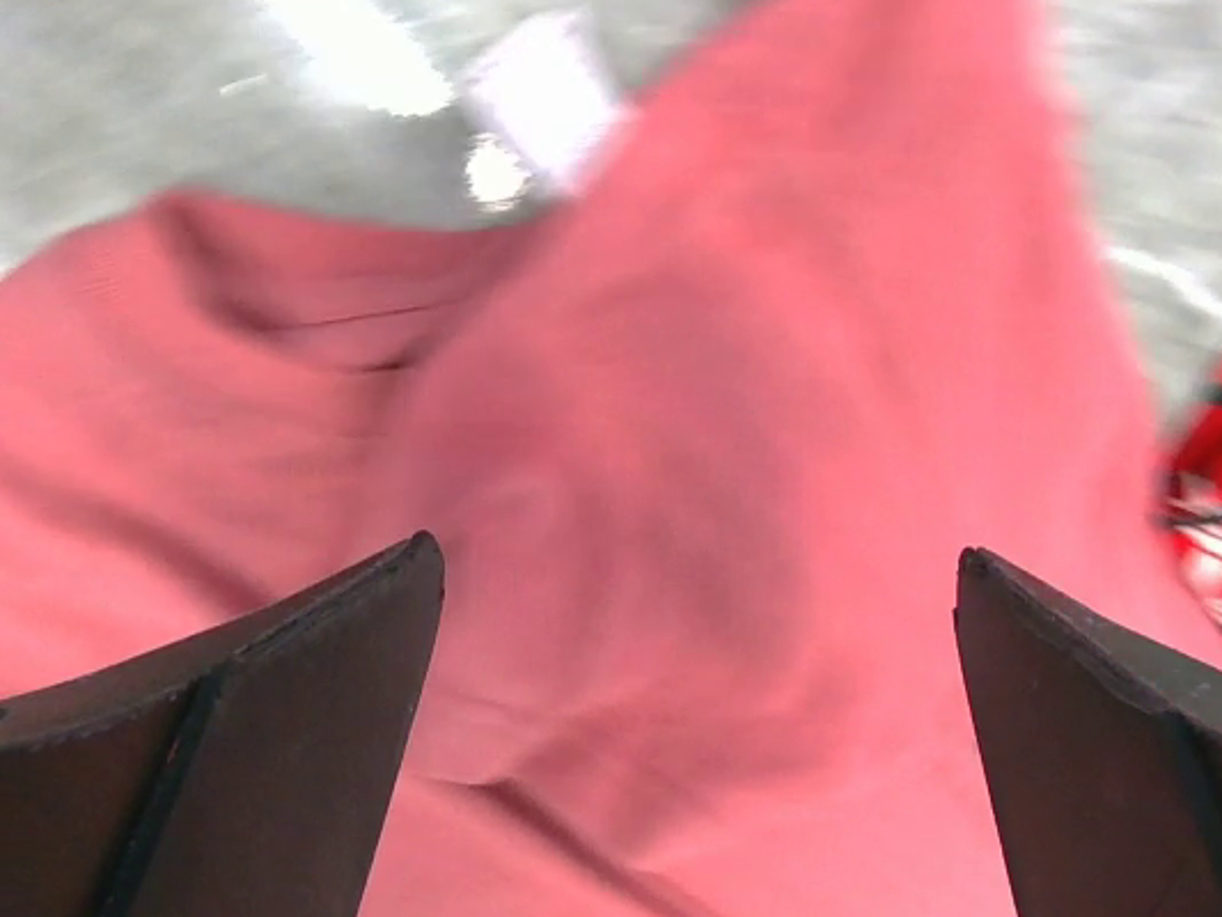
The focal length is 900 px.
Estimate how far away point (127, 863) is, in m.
0.07
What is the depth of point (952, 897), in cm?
33.5
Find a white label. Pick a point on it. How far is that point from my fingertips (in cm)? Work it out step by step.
Where the fingertips would meet: pixel (694, 564), depth ≈ 14.9 cm
White label: pixel (537, 90), depth ≈ 20.7 cm
Forward = object depth − fingertip depth = 20.7 − 14.9 = 5.8 cm
Right of the fingertips ≈ -3.9 cm
Down from the fingertips ≈ -10.3 cm
Distance = √(forward² + right² + down²) = √(5.8² + (-3.9)² + (-10.3)²) = 12.4 cm
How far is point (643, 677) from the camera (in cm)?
26.3
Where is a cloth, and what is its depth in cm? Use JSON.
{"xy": [705, 418], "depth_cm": 24.5}
